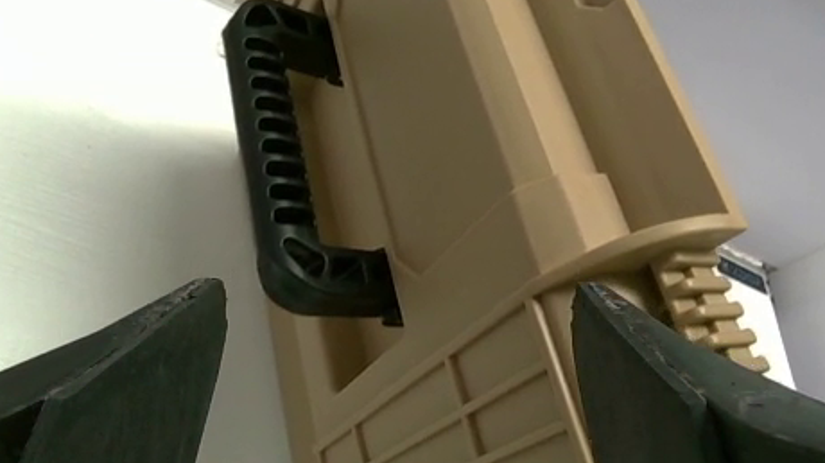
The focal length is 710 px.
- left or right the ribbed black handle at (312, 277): left
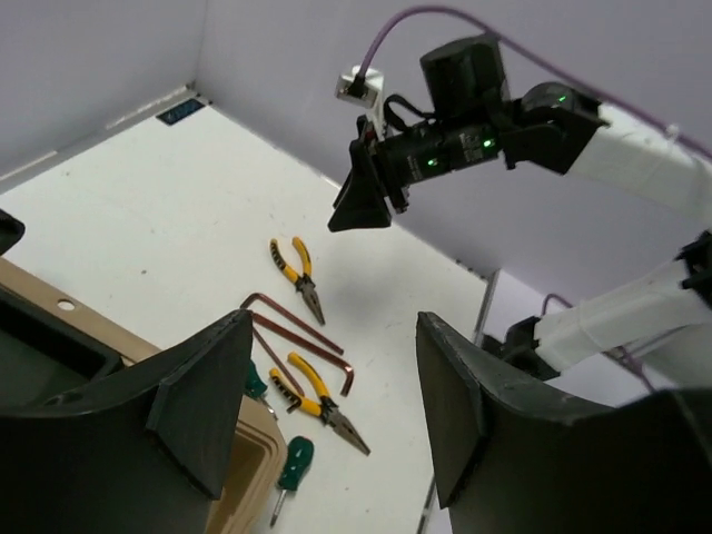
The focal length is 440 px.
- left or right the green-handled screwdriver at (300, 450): left
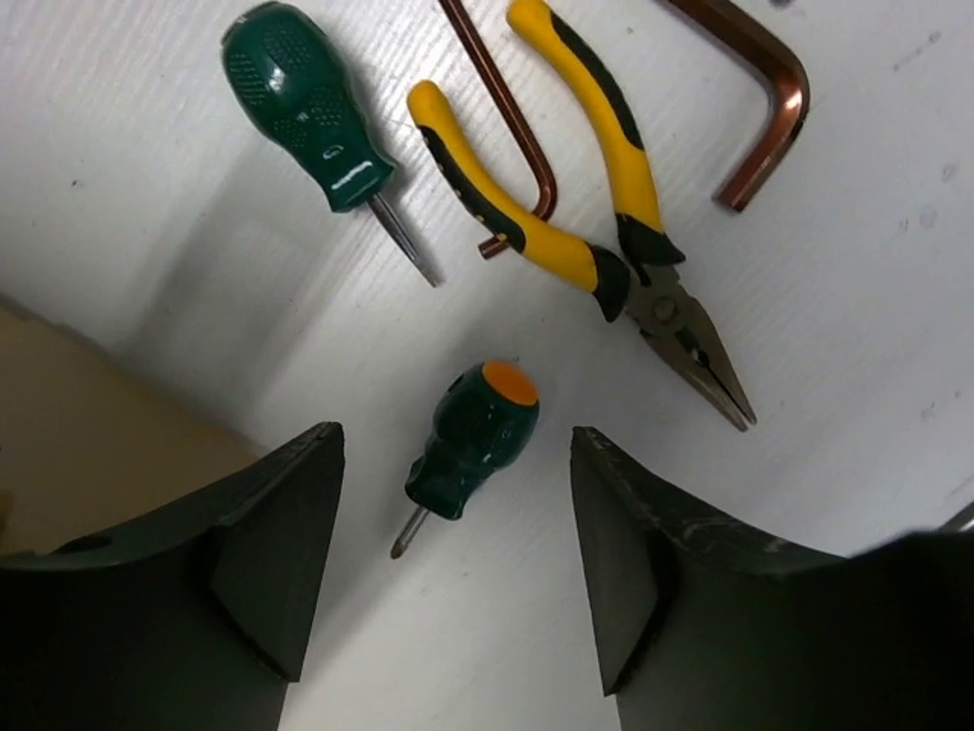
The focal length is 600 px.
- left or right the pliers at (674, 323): right
